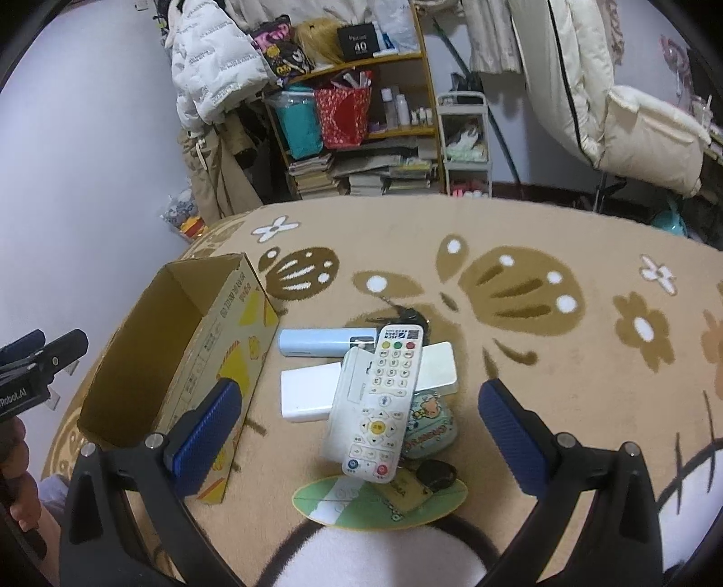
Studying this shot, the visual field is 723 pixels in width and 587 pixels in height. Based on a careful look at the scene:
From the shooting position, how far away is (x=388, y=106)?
0.954 meters

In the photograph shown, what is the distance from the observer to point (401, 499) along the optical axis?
0.583ft

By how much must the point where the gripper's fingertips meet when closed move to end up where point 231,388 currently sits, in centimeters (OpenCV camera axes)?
(-5.0, -0.3, -3.4)

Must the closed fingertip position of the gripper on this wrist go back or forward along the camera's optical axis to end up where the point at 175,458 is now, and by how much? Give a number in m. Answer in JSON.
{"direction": "back", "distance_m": 0.073}

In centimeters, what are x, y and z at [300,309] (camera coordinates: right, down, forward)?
(-7.7, 1.3, 36.1)

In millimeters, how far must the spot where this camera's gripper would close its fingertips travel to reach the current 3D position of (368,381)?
115

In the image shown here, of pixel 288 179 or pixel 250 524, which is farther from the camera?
pixel 288 179

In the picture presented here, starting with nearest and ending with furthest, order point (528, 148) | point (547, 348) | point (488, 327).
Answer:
point (547, 348) → point (488, 327) → point (528, 148)

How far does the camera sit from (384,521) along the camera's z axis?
170mm

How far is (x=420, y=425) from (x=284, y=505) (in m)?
0.145

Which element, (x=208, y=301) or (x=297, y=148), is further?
(x=297, y=148)

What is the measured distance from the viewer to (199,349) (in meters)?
0.208

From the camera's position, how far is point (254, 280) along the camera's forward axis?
298 mm

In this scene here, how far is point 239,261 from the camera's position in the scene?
270mm

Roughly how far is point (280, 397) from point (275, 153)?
4.194ft

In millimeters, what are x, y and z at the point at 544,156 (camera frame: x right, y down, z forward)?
(919, -717, 1026)

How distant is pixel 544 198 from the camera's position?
1164 mm

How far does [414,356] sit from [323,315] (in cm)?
14.4

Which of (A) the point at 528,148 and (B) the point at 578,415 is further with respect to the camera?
(A) the point at 528,148

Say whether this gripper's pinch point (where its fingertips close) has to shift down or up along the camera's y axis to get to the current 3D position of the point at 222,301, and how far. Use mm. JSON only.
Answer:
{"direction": "up", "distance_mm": 35}

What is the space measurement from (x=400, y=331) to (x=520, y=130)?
1.328m

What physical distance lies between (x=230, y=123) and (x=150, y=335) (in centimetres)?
114.6

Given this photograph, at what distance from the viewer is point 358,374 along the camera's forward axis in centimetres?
25.0

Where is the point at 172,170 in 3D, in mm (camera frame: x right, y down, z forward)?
(-987, -685, 1108)

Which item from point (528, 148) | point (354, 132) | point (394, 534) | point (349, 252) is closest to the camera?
point (394, 534)

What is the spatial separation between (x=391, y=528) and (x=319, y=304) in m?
0.275

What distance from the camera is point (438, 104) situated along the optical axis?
81.9 cm
